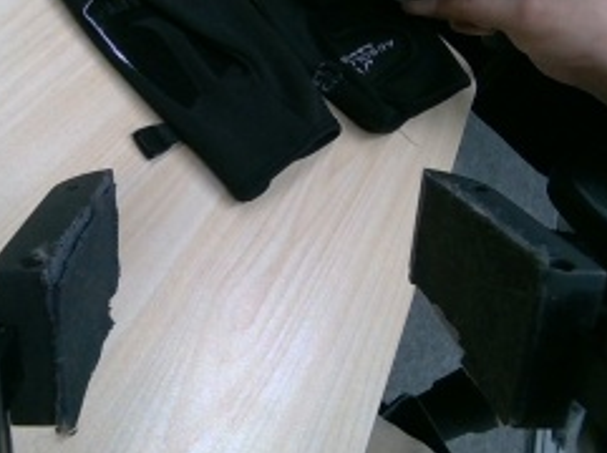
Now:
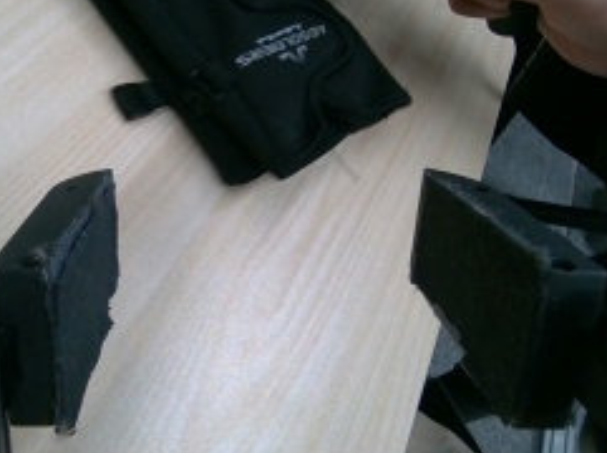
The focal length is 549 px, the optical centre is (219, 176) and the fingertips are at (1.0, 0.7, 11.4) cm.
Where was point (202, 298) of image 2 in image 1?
[185, 313]
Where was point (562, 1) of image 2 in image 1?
[516, 29]
